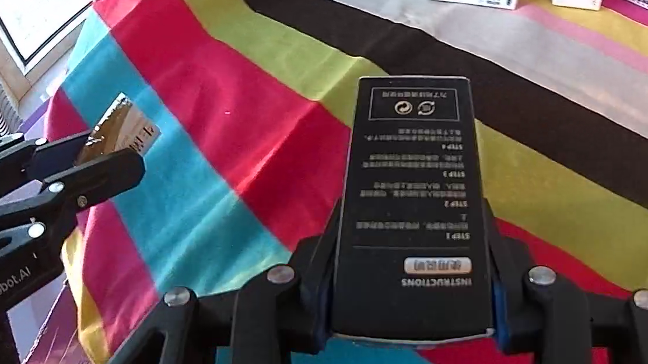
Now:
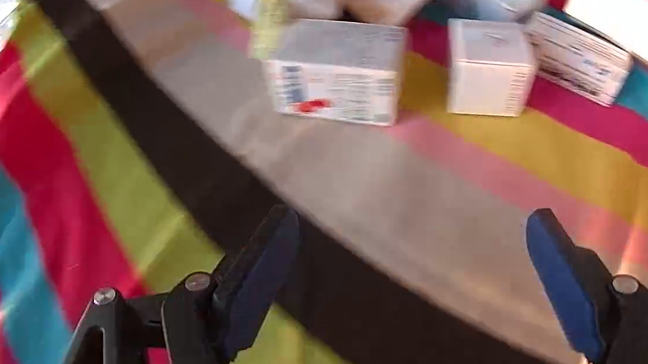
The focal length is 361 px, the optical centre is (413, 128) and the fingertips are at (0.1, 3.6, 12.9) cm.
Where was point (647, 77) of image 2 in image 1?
out of view
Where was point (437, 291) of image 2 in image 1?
[574, 96]
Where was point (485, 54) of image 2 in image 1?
out of view
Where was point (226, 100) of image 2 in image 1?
out of view
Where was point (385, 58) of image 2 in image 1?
out of view
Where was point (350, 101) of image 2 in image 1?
out of view
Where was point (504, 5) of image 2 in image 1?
out of view
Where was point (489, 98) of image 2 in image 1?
out of view
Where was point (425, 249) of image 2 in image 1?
[559, 73]
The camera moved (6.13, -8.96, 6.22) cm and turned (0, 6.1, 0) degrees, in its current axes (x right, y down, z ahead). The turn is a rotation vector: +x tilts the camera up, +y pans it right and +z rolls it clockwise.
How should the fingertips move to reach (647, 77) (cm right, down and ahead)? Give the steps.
Match in image 1: out of view, so can't triangulate
Depth by eye ≈ 22.7 cm
Right of the camera ≈ 17.5 cm
Down from the camera ≈ -3.8 cm
Offset = (right, down, depth) - fingertips = (17.5, -3.8, 22.7) - (0.1, 3.6, 12.9) = (17.4, -7.4, 9.8) cm
Would closing now pinch that exact spot? no
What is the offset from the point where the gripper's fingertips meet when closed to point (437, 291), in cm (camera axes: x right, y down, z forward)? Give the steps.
Match in image 1: (574, 96)
Lens distortion: too large to triangulate
Depth by eye ≈ 14.4 cm
Right of the camera ≈ 1.0 cm
Down from the camera ≈ 7.0 cm
Offset = (right, down, depth) - fingertips = (1.0, 7.0, 14.4) - (0.1, 3.6, 12.9) = (0.9, 3.4, 1.5) cm
Would closing now pinch that exact spot? no
